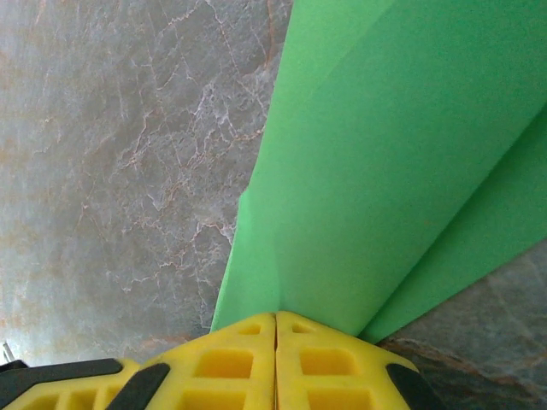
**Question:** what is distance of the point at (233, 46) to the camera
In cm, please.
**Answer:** Its depth is about 10.3 cm.

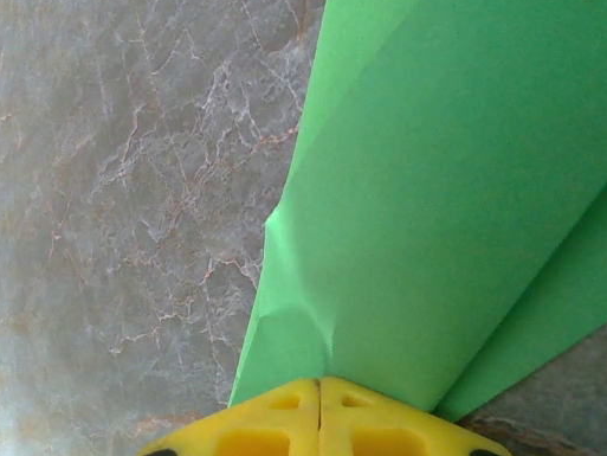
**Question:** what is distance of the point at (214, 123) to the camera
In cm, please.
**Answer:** Its depth is about 11.8 cm.

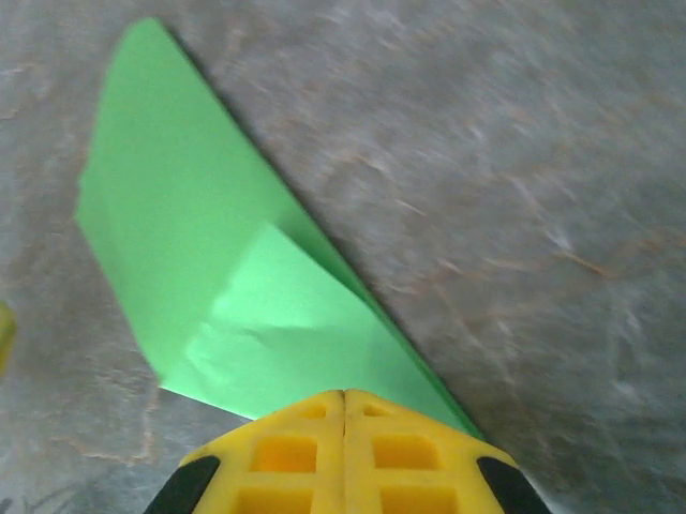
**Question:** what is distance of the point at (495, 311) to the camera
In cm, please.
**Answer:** Its depth is about 9.6 cm.

